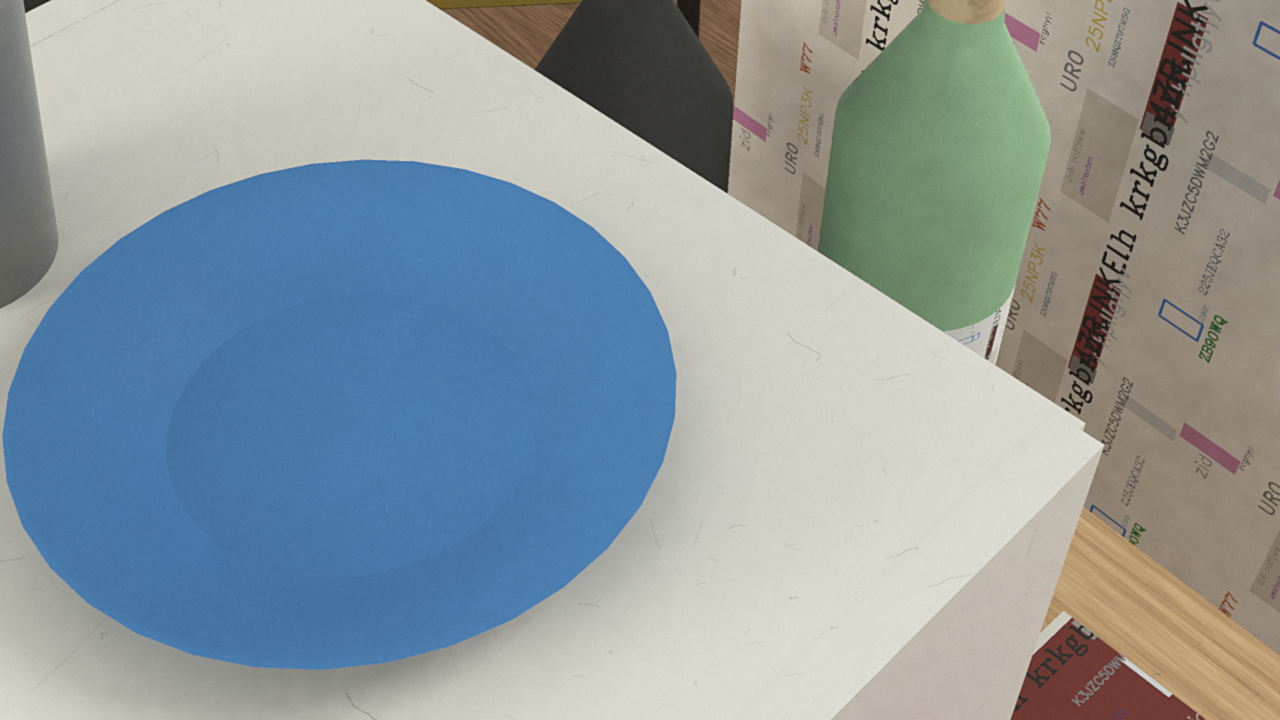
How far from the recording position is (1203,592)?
4.213 feet

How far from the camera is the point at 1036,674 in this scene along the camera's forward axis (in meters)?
0.78

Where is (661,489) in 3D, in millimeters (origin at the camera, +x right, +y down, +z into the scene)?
(6, 37, 491)

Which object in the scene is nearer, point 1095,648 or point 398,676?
point 398,676

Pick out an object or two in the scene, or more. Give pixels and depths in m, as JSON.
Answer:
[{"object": "plate", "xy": [339, 414], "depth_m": 0.503}]

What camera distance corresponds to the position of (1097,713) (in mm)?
768

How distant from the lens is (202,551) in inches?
18.40

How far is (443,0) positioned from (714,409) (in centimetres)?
150.2

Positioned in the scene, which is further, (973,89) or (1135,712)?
(1135,712)

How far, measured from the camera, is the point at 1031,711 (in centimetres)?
76.8

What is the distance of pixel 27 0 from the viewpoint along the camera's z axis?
1.02 metres

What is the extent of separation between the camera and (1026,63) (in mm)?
1146

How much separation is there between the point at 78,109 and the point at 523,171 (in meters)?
0.16

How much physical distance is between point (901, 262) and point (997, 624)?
219mm

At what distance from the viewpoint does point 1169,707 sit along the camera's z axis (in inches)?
30.32

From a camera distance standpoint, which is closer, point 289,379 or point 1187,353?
point 289,379

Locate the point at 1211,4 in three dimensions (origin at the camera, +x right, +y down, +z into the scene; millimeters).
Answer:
(334, -208, 1008)

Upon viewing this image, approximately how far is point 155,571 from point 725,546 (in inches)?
6.03
